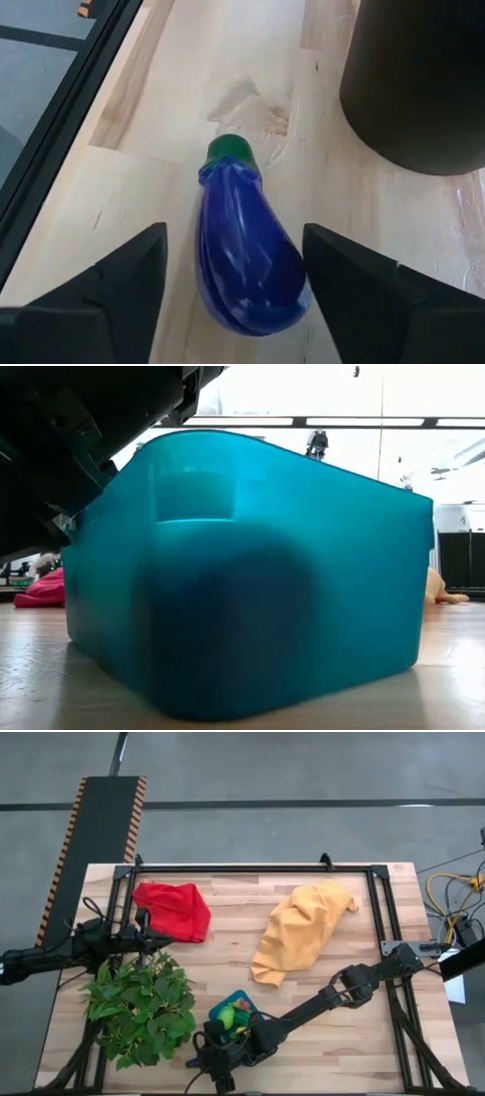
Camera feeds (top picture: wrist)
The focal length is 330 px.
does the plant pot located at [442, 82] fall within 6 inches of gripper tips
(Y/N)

Y

